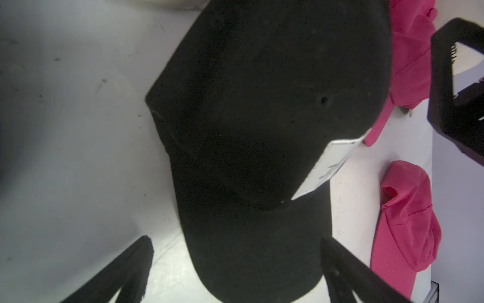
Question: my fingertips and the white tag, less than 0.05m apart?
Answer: No.

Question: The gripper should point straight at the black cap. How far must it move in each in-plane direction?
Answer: Right 0.01m, then up 0.08m.

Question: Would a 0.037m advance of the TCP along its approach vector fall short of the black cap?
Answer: No.

